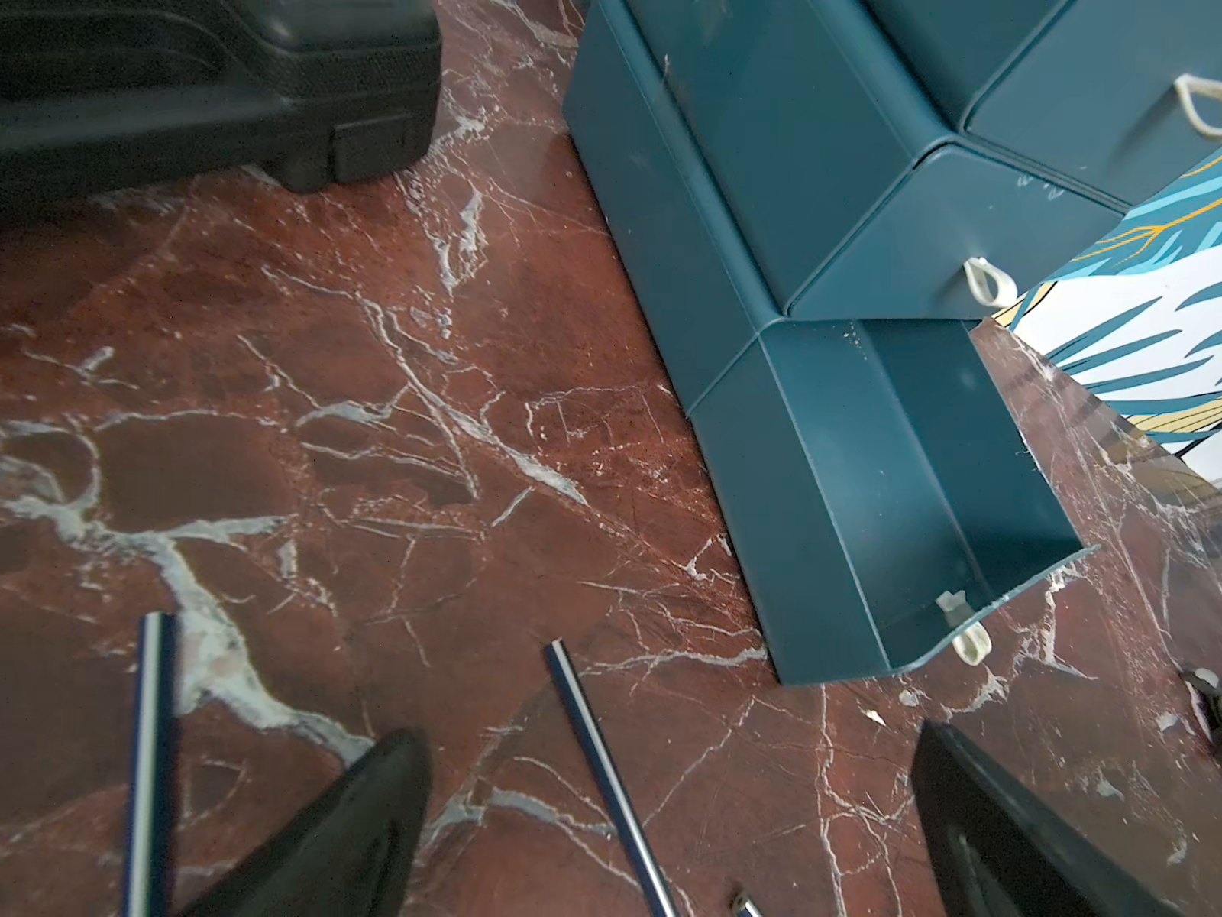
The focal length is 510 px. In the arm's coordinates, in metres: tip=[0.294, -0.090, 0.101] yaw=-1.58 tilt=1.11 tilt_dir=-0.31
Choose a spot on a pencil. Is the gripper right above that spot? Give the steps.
Pencil: pixel (605, 762)
Where the gripper would land: (522, 768)
Gap right in the image ~ 0.025 m
Gap up in the image ~ 0.001 m
Image right, in the arm's axes = (cos(yaw), sin(yaw)) = (cos(-1.58), sin(-1.58)) = (-0.009, -1.000)
Image up, in the arm's axes = (-sin(yaw), cos(yaw)) = (1.000, -0.009)
Move = gap right * image right + gap up * image up = 0.025 * (-0.009, -1.000) + 0.001 * (1.000, -0.009) = (0.001, -0.025) m
New position = tip + move = (0.294, -0.090) + (0.001, -0.025) = (0.295, -0.115) m
Length of the move = sqrt(0.001**2 + (-0.025)**2) = 0.025 m
Lined up (within 0.02 m)? 0.025 >= 0.02, so no
